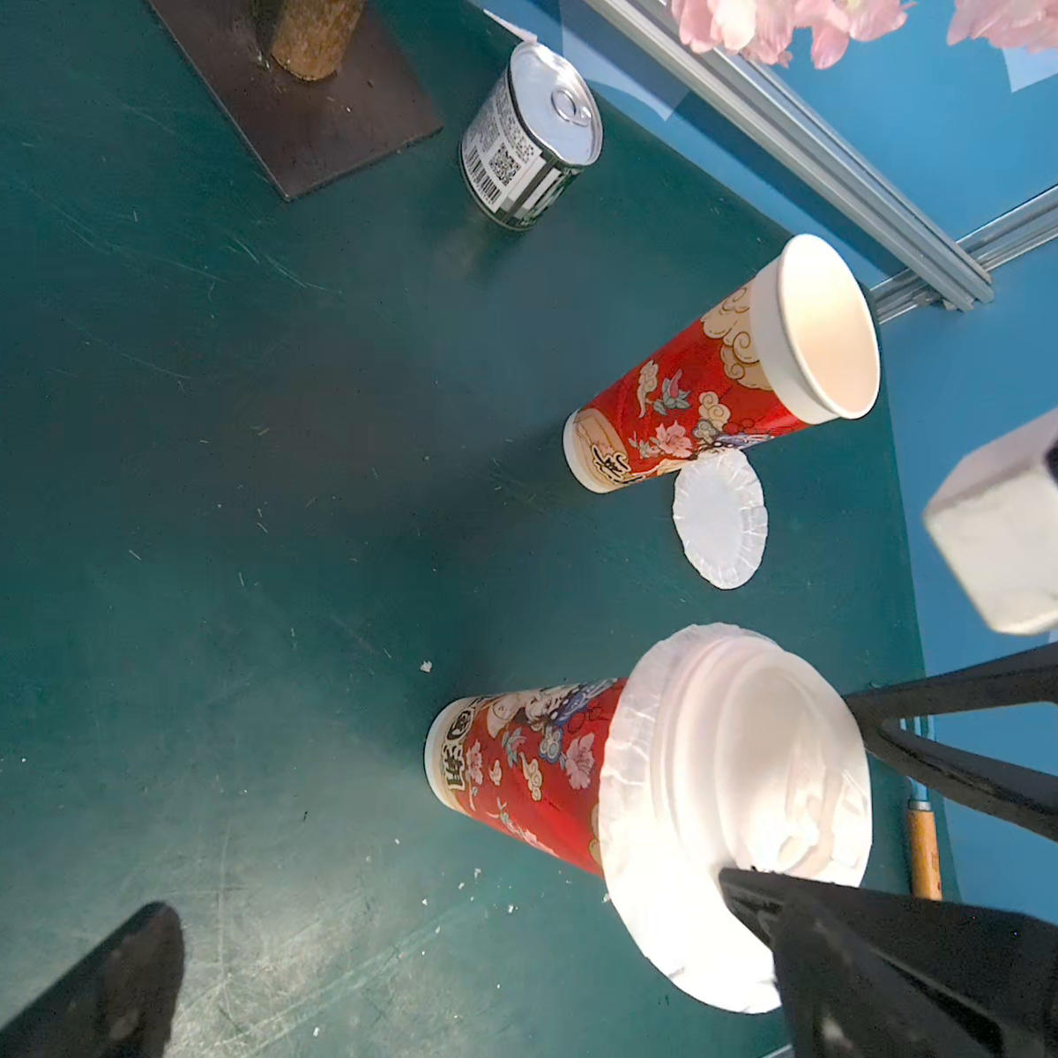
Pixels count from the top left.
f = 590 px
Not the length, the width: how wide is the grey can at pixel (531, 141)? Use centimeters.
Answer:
7.3 cm.
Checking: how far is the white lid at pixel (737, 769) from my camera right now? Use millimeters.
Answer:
176 mm.
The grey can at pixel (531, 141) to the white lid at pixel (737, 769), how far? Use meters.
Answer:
0.359 m.
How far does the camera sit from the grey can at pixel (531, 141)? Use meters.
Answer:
0.364 m.
